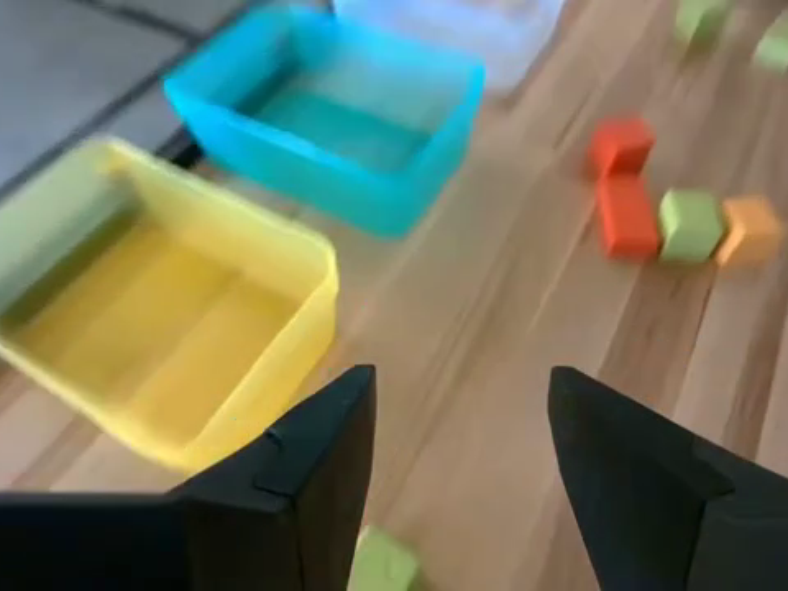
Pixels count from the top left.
**Question:** If this photo were cut into a left photo and a right photo, which one, right or left, would the yellow bin @ <142, 312> mostly be missing from?
**Answer:** right

**Question:** The yellow bin @ <142, 312> would fall on which page of a book spread, left or right, if the image is printed as-is?
**Answer:** left

